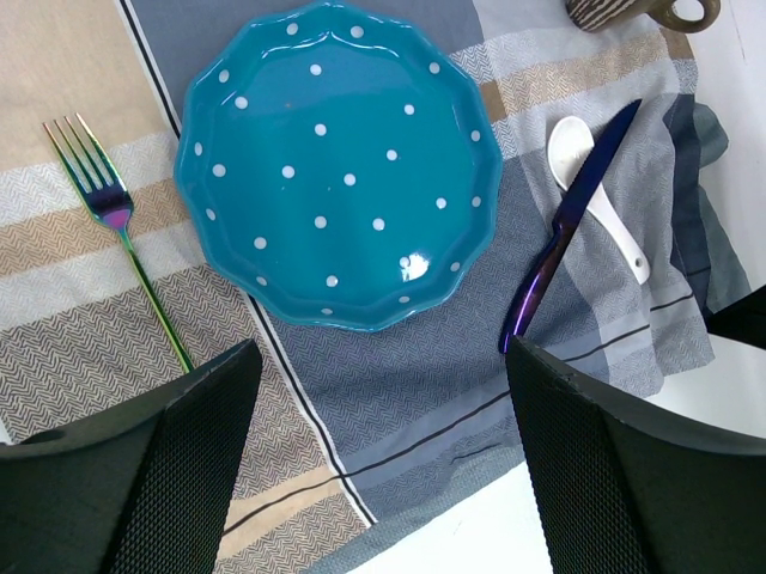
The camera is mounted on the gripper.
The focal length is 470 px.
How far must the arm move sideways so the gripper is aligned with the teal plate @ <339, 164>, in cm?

2.8 centimetres to the left

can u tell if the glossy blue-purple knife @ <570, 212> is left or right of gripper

Right

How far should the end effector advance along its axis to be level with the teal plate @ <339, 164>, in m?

0.169 metres

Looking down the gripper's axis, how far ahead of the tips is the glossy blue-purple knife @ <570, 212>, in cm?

18.0 centimetres

